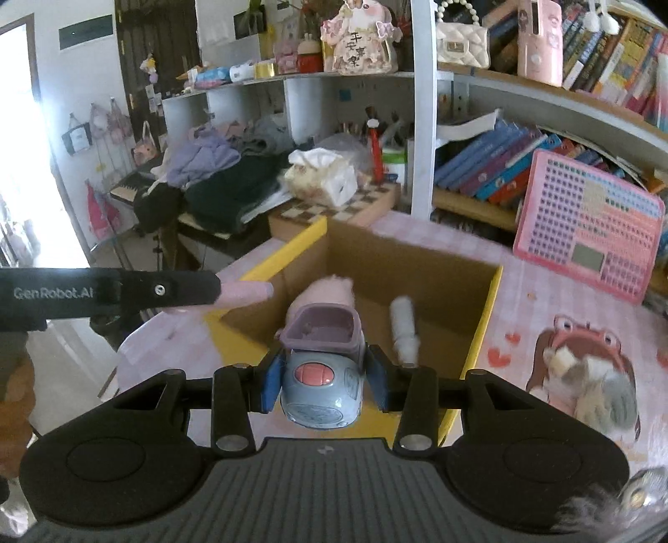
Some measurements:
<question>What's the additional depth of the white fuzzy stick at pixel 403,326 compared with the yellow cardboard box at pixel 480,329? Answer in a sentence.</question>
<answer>Seen from the camera, the white fuzzy stick at pixel 403,326 lies further off than the yellow cardboard box at pixel 480,329 by about 11.7cm.</answer>
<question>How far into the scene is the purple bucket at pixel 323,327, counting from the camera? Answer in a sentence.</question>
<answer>The distance from the camera to the purple bucket at pixel 323,327 comes out to 14.2cm.</answer>
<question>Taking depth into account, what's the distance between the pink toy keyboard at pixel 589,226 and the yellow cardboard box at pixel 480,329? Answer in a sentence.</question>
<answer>The distance of the pink toy keyboard at pixel 589,226 from the yellow cardboard box at pixel 480,329 is about 42.1cm.</answer>
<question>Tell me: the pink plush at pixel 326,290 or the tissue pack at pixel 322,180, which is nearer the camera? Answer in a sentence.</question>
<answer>Looking at the pink plush at pixel 326,290 and the tissue pack at pixel 322,180, what sits nearer the lens is the pink plush.</answer>
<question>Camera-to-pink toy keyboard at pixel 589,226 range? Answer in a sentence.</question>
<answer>From where the picture was taken, the pink toy keyboard at pixel 589,226 is about 41.9cm away.</answer>
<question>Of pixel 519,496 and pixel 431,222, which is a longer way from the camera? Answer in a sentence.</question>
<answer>Of pixel 519,496 and pixel 431,222, the more distant from the viewpoint is pixel 431,222.</answer>
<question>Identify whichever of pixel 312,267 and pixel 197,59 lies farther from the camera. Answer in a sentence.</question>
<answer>Between pixel 312,267 and pixel 197,59, the object deeper in the scene is pixel 197,59.</answer>
